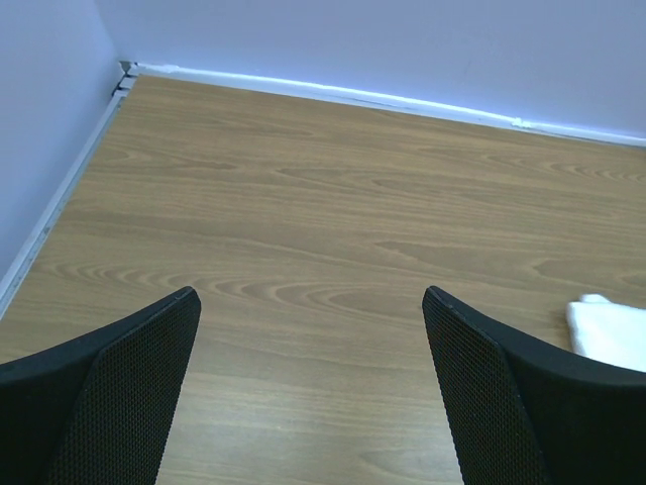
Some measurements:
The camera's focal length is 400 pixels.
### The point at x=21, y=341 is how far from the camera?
about 37 cm

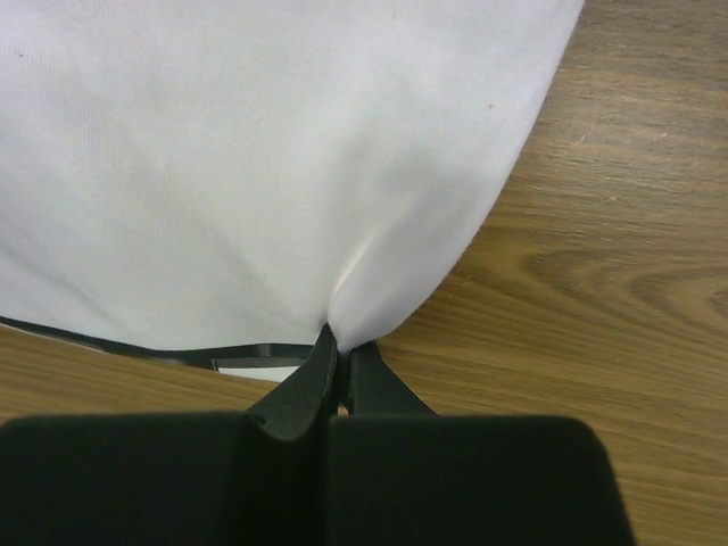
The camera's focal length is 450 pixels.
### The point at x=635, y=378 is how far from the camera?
about 14 cm

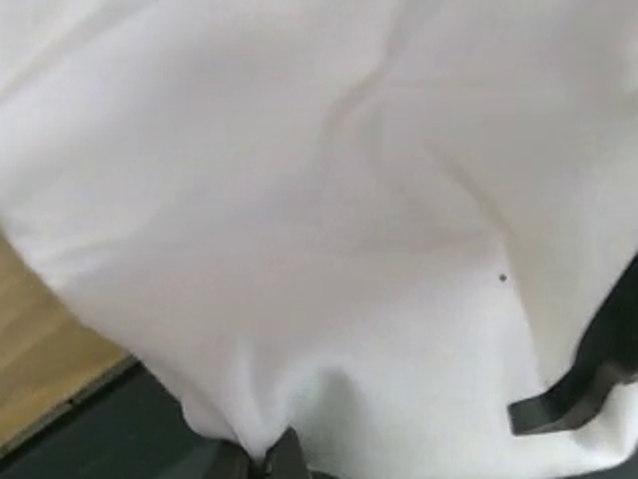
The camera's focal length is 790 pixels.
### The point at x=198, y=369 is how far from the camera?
about 14 cm

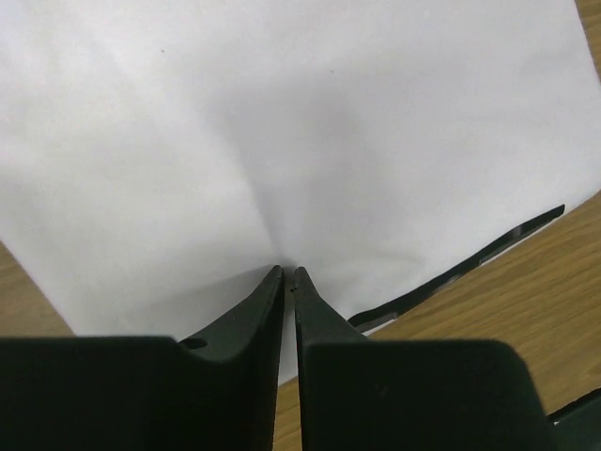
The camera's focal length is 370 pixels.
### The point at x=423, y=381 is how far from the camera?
about 3 cm

